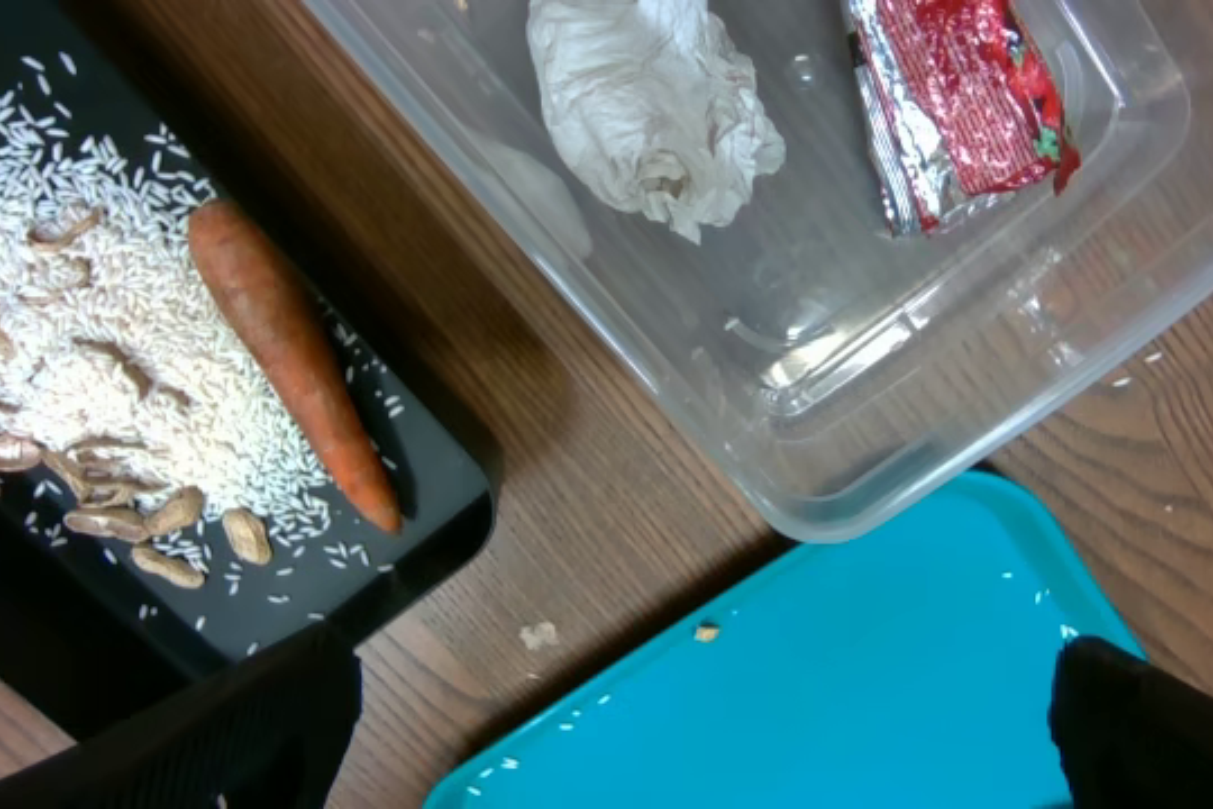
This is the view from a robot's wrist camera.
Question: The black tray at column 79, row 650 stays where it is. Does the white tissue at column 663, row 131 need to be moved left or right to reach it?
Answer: left

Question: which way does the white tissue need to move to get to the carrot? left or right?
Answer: left

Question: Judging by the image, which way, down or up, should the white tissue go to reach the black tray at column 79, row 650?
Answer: down

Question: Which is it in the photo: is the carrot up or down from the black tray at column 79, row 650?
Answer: up

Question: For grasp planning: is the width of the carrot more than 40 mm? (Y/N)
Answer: N

